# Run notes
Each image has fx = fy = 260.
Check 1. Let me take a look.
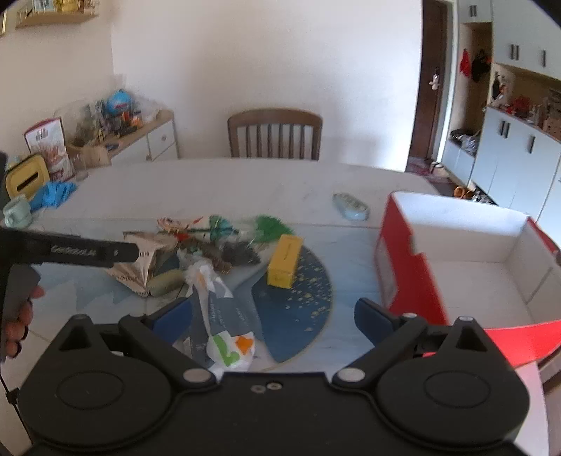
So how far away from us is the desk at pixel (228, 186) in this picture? Close to 560 mm.
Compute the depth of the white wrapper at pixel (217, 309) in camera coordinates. 237 mm.
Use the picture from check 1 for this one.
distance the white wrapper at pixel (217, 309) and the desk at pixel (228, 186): Roughly 374 mm in a straight line.
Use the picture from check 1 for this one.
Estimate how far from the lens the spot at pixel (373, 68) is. Roughly 1019 mm.
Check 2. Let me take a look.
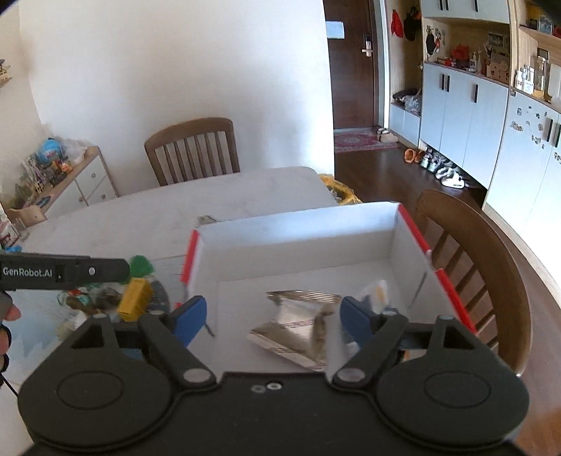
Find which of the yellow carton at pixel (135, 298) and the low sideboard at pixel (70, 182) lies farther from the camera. That's the low sideboard.
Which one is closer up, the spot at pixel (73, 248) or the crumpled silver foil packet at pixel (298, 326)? The crumpled silver foil packet at pixel (298, 326), I think.
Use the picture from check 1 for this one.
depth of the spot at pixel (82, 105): The camera is 816 mm from the spot at pixel (82, 105).
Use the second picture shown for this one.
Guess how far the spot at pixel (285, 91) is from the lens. Roughly 1150 mm.
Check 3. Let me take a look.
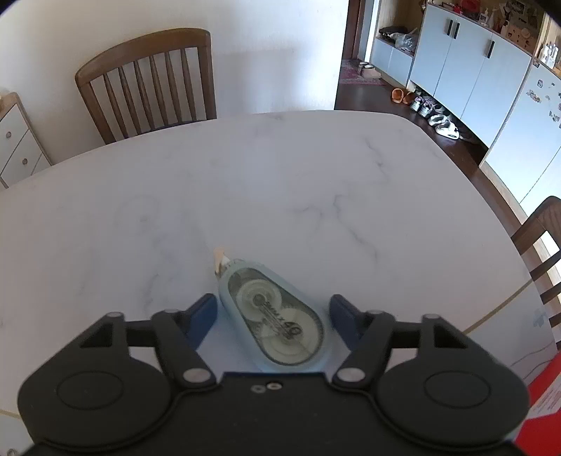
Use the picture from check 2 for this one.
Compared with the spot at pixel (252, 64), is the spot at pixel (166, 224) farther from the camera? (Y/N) N
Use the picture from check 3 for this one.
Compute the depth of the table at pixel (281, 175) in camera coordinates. Roughly 227 mm from the viewpoint.
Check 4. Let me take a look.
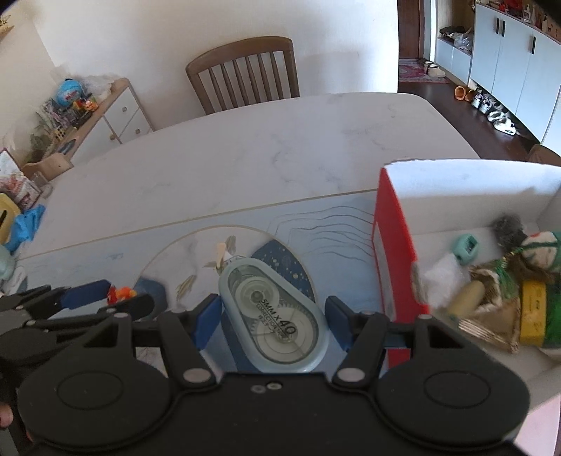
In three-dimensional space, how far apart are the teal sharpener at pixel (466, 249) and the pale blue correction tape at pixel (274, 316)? Around 242 mm.
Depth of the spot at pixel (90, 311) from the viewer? 308 mm.
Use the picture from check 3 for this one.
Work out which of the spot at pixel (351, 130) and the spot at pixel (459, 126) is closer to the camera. The spot at pixel (351, 130), it seems.
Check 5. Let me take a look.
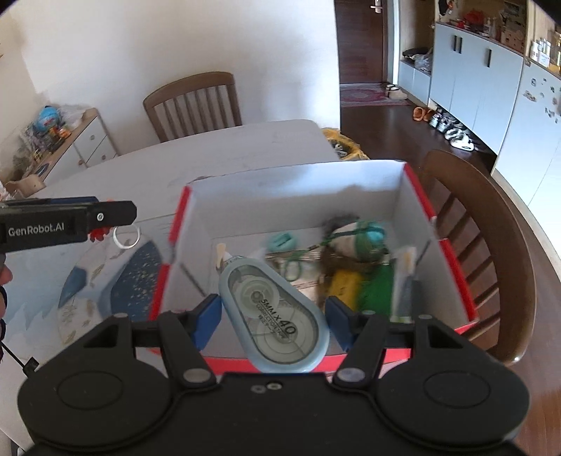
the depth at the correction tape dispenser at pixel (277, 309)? Approximately 130 mm.
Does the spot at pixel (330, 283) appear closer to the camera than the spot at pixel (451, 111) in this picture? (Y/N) Y
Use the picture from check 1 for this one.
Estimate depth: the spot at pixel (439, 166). Roughly 2489 mm from the viewpoint.
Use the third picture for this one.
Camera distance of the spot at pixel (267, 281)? Around 158 mm.
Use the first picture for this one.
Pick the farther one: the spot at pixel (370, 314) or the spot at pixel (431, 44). The spot at pixel (431, 44) is further.
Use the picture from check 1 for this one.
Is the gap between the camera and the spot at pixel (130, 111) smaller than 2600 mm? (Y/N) Y
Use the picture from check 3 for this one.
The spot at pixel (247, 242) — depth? Around 190 mm.
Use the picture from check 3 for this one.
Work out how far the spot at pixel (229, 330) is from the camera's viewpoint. Looks like 155 mm.
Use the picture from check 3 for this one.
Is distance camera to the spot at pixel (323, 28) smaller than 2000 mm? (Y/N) Y
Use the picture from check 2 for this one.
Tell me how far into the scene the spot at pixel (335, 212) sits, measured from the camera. Maybe 332 mm.
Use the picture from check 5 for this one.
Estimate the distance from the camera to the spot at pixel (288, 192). I'd estimate 329 mm.
